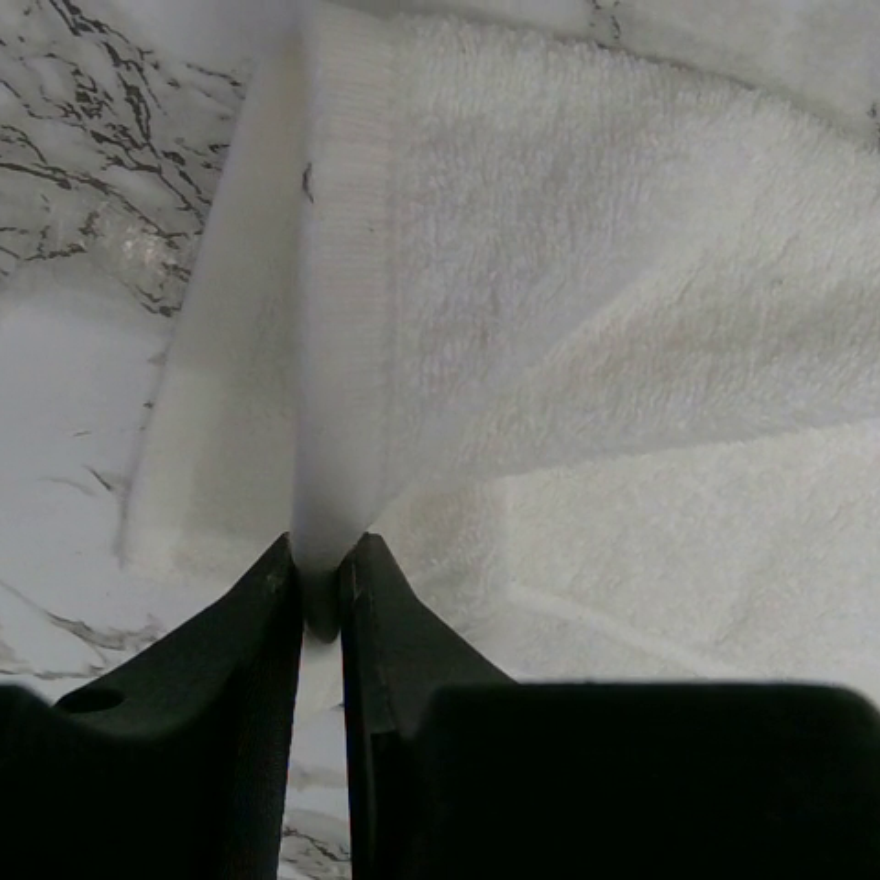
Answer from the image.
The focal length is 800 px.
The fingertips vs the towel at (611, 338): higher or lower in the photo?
The fingertips are lower in the photo.
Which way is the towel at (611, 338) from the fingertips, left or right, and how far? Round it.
Measured sideways from the fingers, the position of the towel at (611, 338) is 6 cm right.
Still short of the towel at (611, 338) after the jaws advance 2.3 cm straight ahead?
yep
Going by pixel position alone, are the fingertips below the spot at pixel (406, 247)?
Yep.
